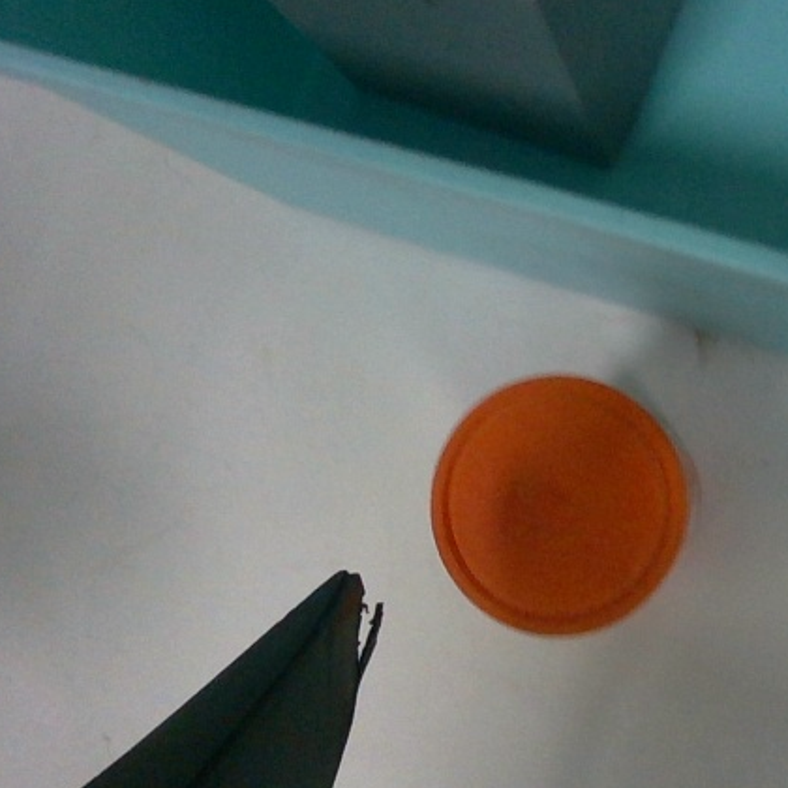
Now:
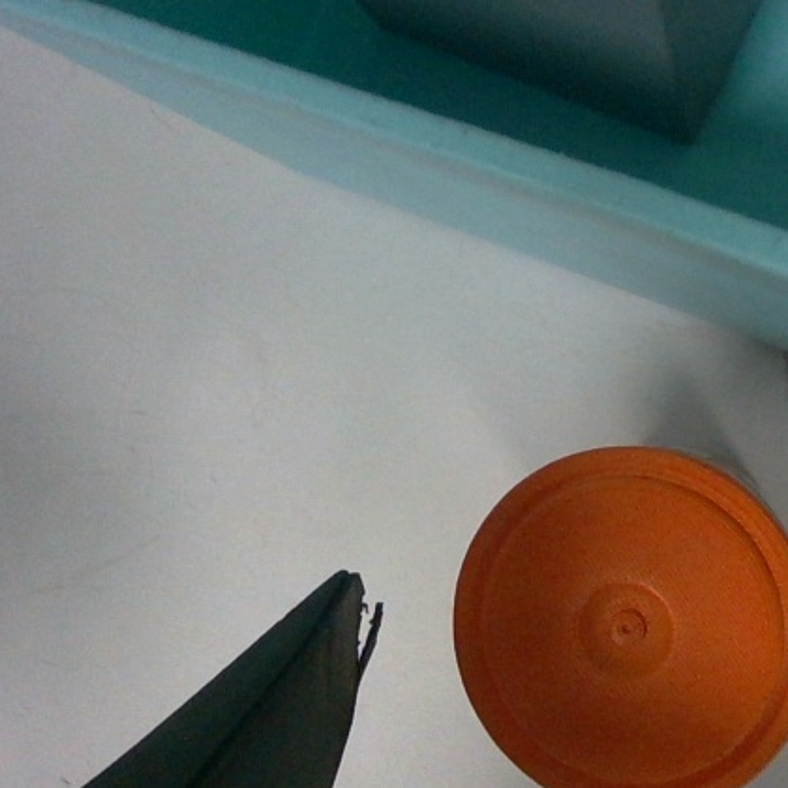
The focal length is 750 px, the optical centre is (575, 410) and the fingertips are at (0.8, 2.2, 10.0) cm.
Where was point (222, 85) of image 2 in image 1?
[227, 129]
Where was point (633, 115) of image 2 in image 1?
[563, 149]
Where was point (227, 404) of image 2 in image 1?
[238, 403]
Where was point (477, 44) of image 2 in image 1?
[437, 97]
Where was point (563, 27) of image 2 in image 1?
[501, 83]
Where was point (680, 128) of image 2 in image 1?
[600, 157]
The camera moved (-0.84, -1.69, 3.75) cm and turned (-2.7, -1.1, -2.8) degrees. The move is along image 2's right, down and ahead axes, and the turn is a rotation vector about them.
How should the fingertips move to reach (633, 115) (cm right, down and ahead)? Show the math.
In image 1: (563, 149)
Lens distortion: small
Corrected for the turn = (563, 149) rotated by (2.7, 1.1, 2.8) degrees = (591, 109)
Shift in x = 591 - 633 = -42 px
Pixels from centre = 591 - 575 = 16 px
Depth = (focal length * move right - pixels from centre * move ahead) / shift = (750 * (-0.84) - 16 * 3.75) / (-42) = (-630 - 60) / (-42) = -690 / (-42) = 16.4 cm
Right of the camera = (x - centre x) * depth / focal length = (633 - 575) * 16.4 / 750 = 1.3 cm
Down from the camera = (y - centre y) * depth / focal length = (115 - 410) * 16.4 / 750 = -6.5 cm
From the fingertips = (right, down, depth) - fingertips = (1.3, -6.5, 16.4) - (0.8, 2.2, 10.0) = (0.5, -8.7, 6.4) cm
Would the fingertips close on that exact spot? no
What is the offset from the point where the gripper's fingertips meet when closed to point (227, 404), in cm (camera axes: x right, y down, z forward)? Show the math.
In image 1: (238, 403)
Lens distortion: small
Corrected for the turn = (238, 403) rotated by (2.7, 1.1, 2.8) degrees = (256, 352)
Shift in y = 352 - 404 = -52 px
Pixels from centre = 352 - 410 = -58 px
Depth = (focal length * move down - pixels from centre * move ahead) / shift = (750 * (-1.69) - (-58) * 3.75) / (-52) = (-1267.5 - (-217.5)) / (-52) = -1050 / (-52) = 20.2 cm
Right of the camera = (x - centre x) * depth / focal length = (227 - 575) * 20.2 / 750 = -9.4 cm
Down from the camera = (y - centre y) * depth / focal length = (404 - 410) * 20.2 / 750 = -0.2 cm
From the fingertips = (right, down, depth) - fingertips = (-9.4, -0.2, 20.2) - (0.8, 2.2, 10.0) = (-10.2, -2.4, 10.2) cm
Would the fingertips close on that exact spot? no
